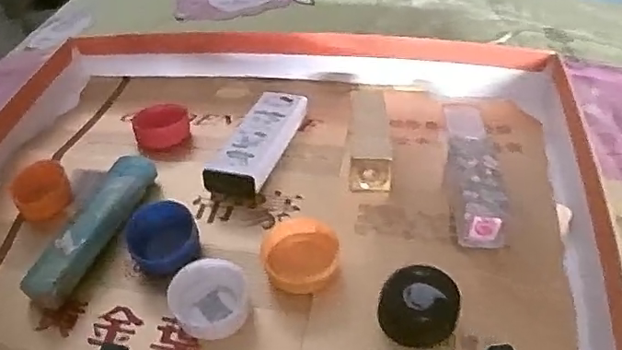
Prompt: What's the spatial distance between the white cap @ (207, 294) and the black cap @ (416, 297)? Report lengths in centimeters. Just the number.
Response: 7.8

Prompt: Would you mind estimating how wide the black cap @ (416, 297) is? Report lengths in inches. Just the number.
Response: 1.1

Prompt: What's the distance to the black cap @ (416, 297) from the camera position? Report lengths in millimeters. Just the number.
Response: 197

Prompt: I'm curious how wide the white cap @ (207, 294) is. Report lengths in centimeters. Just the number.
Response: 3.1

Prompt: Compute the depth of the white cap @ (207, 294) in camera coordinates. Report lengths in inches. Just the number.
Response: 8.4

